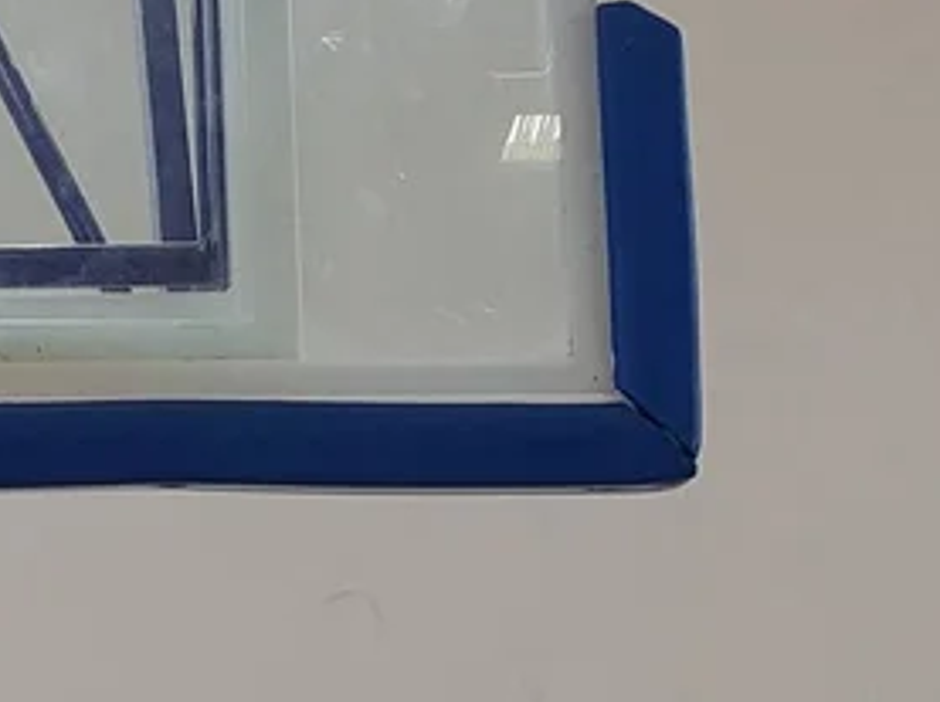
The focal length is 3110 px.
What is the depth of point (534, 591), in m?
2.738
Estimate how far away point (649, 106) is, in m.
2.488
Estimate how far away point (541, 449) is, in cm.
243.6
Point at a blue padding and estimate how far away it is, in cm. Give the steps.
Position in the image: (653, 218)
Endpoints: (632, 5), (687, 452)
Size in pixels = sqrt((687 - 632)^2 + (452 - 5)^2) = 450 px
Actual size ≈ 35.9 cm
Depth = focal length * actual size / size in pixels = 3110 * 35.9 / 450 = 248.1 cm
